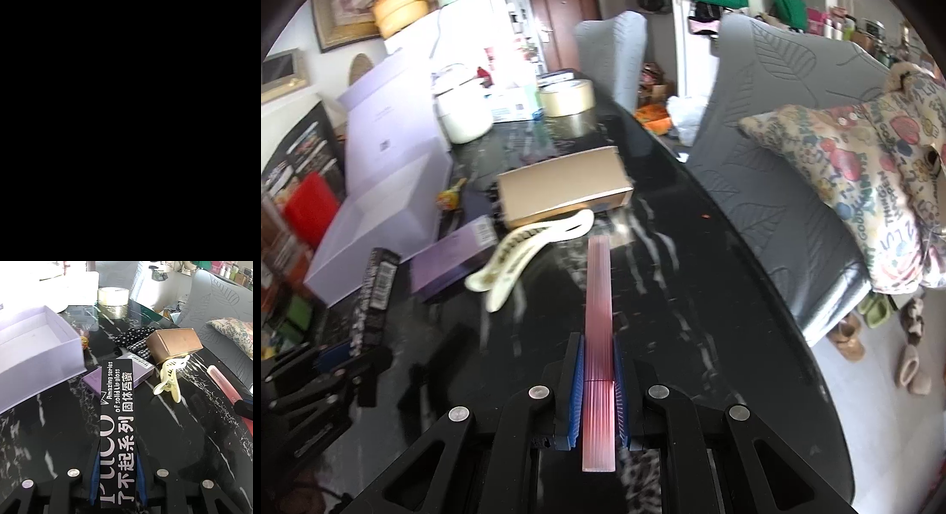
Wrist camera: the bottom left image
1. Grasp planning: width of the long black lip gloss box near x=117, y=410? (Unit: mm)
24 mm.
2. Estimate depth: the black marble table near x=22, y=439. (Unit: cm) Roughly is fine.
15 cm.
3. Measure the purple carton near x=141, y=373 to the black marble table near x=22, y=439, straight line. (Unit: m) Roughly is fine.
0.17 m.
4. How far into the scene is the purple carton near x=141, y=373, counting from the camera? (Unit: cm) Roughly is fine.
20 cm.
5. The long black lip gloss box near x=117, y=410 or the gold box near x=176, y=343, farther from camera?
The gold box.
